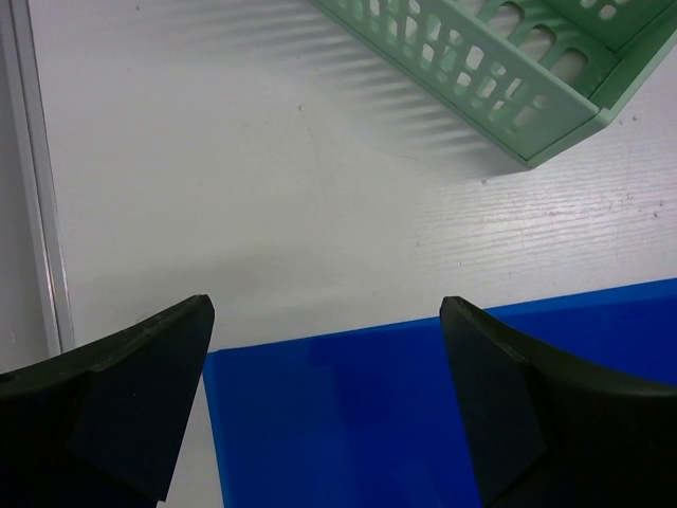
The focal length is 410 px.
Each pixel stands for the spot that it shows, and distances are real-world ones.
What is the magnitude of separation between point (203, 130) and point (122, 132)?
5.7 centimetres

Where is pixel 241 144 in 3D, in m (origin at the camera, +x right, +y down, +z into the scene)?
(-0.064, -0.073, 0.263)

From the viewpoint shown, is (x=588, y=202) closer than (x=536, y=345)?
No

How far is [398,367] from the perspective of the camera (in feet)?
0.826

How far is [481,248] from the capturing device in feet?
0.812

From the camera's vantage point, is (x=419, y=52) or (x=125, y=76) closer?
(x=419, y=52)

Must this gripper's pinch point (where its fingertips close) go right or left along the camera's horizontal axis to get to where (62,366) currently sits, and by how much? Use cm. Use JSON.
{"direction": "left", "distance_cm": 5.0}

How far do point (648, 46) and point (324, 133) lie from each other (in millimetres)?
166

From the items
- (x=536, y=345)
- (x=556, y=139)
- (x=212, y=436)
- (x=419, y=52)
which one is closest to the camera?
(x=536, y=345)

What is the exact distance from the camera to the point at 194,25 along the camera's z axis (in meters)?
0.266

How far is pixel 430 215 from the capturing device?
25.1 cm

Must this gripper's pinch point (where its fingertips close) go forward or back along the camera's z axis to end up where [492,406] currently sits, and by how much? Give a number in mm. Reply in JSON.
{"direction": "back", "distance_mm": 49}

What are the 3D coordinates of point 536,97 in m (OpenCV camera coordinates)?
(0.085, -0.070, 0.179)

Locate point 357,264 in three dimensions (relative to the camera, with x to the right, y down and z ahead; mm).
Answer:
(10, 3, 256)

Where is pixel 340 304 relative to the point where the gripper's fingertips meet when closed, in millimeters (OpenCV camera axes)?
(5, 11, 107)

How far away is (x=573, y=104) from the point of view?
0.536ft

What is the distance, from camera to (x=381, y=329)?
0.831 ft

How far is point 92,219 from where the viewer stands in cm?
27.5

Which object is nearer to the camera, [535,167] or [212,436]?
[535,167]

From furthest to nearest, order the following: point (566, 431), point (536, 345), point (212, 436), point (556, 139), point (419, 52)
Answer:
1. point (212, 436)
2. point (419, 52)
3. point (556, 139)
4. point (536, 345)
5. point (566, 431)

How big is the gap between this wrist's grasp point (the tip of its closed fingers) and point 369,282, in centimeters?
10.8

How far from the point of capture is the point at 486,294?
0.247 m

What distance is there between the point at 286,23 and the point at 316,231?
13.3 cm

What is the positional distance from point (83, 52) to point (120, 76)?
3.2cm

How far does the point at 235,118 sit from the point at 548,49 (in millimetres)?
195

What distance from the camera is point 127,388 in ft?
0.302

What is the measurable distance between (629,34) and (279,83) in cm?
19.8
